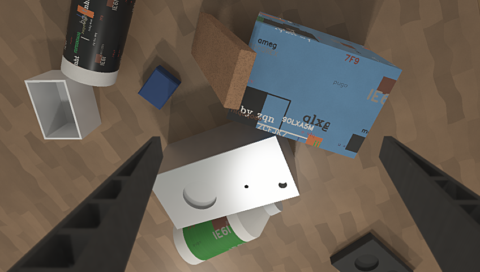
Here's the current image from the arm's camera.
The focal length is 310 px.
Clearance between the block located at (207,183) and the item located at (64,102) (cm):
8.1 centimeters
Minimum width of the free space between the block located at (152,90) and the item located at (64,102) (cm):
5.7 centimeters
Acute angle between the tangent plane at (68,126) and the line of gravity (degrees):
0 deg
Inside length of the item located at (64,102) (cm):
6.0 centimeters
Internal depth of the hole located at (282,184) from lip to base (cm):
0.5 centimeters
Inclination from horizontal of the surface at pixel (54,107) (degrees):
90 deg
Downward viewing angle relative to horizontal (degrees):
64 deg
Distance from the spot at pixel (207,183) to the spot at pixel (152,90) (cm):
11.5 centimeters
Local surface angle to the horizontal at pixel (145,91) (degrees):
0 deg
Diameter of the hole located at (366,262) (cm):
3.1 centimeters
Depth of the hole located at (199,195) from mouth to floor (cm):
0.3 centimeters
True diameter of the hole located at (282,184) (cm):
0.8 centimeters
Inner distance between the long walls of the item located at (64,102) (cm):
3.8 centimeters
